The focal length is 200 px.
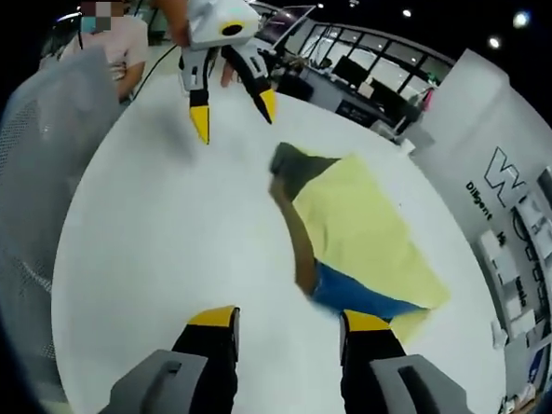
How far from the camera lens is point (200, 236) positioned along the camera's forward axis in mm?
177

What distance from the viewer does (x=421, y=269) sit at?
0.741 ft

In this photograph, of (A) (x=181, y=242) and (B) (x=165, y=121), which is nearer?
(A) (x=181, y=242)

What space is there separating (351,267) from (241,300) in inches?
5.08

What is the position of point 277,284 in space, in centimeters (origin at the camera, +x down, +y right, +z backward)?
(7.2, 0.1, -17.4)

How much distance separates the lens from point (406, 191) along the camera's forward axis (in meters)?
0.48

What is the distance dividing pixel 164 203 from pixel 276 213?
0.420ft

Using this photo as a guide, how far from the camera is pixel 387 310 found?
177mm

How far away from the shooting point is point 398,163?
25.79 inches

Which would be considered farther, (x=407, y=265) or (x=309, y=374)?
(x=407, y=265)

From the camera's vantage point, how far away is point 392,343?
2.36 inches

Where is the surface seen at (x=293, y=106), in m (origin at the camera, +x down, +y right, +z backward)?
(-0.307, 0.050, -0.546)

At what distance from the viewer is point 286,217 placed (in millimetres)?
235

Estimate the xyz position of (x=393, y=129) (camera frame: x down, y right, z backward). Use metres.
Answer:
(-1.046, 1.507, -2.103)

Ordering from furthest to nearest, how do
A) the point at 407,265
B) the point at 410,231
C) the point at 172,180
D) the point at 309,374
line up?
the point at 410,231 > the point at 407,265 > the point at 172,180 > the point at 309,374

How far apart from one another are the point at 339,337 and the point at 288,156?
26.4 cm

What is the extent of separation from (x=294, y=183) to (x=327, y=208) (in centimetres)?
5.6

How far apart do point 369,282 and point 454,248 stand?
20.45 inches

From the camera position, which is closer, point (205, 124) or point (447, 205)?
point (205, 124)

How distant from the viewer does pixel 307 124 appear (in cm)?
47.7

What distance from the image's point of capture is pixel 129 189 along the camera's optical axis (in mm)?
174

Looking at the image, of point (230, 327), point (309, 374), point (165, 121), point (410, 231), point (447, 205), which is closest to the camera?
point (230, 327)

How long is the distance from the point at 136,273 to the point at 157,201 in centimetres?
8.0
